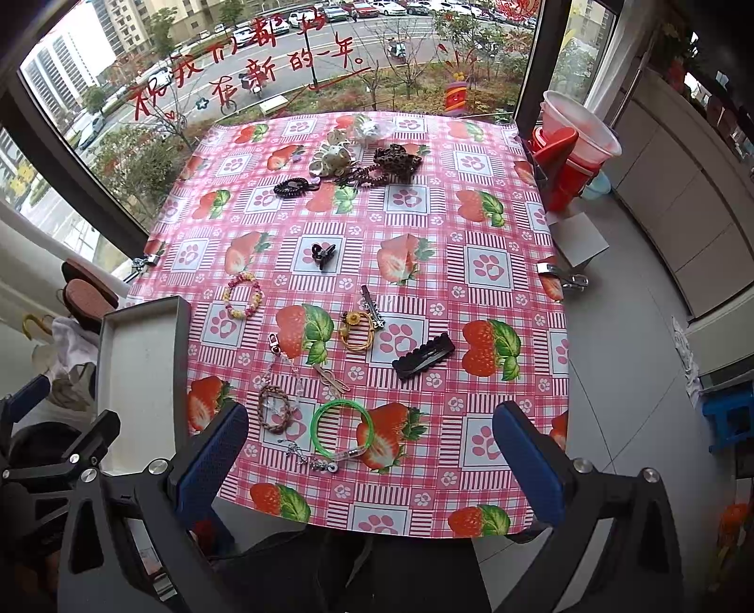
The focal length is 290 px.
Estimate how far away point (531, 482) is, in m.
0.07
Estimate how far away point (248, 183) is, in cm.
49.8
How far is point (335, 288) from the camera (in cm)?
40.7
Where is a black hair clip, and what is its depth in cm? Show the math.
Position in the image: (422, 355)
Edges: (396, 373), (452, 341)
Apparent size = √((452 - 396)² + (373 - 341)²) = 64 px
Actual size ≈ 8.3 cm
Distance from the camera = focal length × actual size / apparent size = 290 × 8.3 / 64 = 37.6 cm
